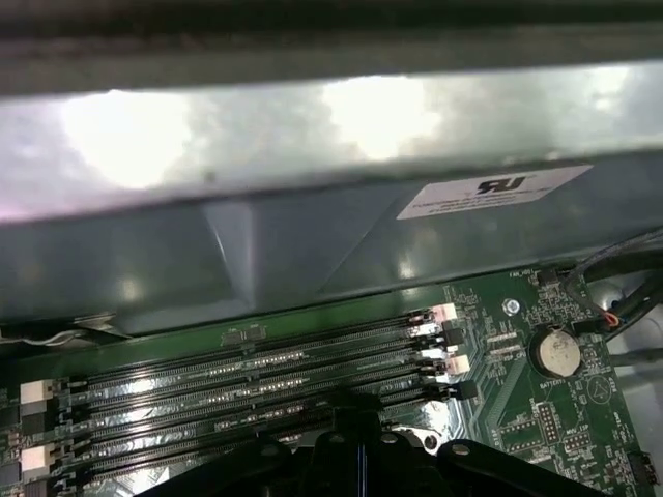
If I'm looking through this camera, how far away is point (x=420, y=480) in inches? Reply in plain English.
Point (x=420, y=480) sits 3.6 inches from the camera.
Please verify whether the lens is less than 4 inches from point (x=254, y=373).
no
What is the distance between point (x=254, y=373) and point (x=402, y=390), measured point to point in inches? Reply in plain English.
A straight line from point (x=254, y=373) to point (x=402, y=390) would be 2.4 inches long.
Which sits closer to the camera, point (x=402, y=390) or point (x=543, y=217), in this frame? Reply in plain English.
Out of point (x=402, y=390) and point (x=543, y=217), closest to the camera is point (x=543, y=217).
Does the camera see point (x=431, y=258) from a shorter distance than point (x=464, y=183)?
no
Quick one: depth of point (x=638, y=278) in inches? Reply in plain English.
Point (x=638, y=278) sits 8.7 inches from the camera.
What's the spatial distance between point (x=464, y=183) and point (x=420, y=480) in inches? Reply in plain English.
In the real scene, point (x=464, y=183) and point (x=420, y=480) are separated by 2.6 inches, point to point.
